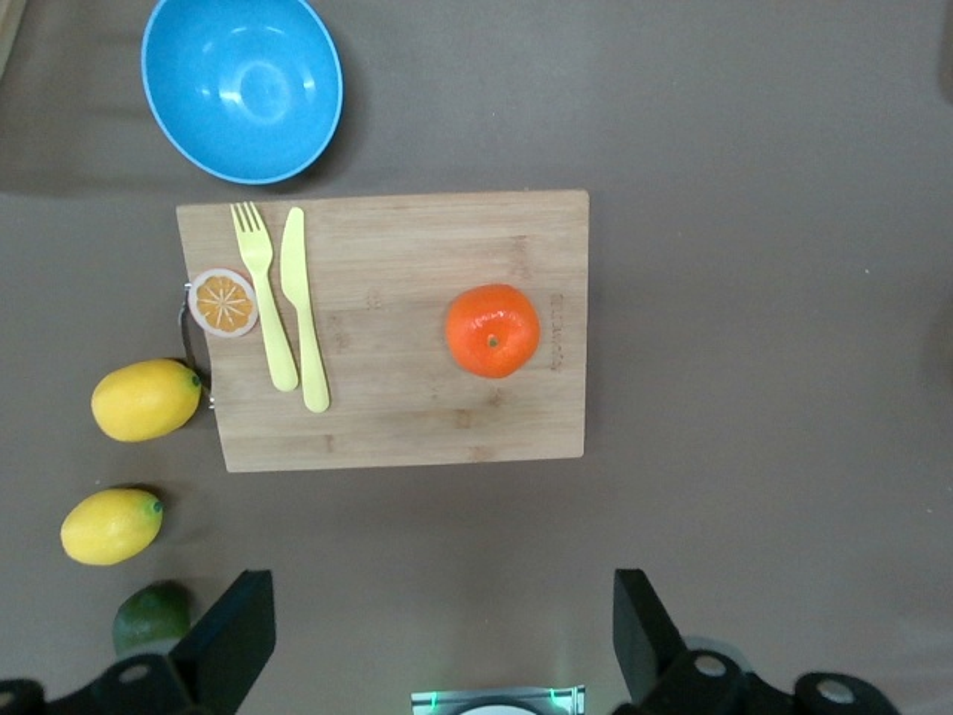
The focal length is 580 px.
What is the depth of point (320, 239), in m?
0.46
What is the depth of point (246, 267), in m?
0.47
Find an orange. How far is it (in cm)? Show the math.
Location: (492, 329)
Edge pixels: (475, 287), (510, 374)
Size in pixels = √((510 - 475)² + (374 - 287)²) = 94 px
Actual size ≈ 7.4 cm
Depth = focal length × actual size / size in pixels = 580 × 7.4 / 94 = 45.7 cm
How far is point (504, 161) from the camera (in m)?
0.47
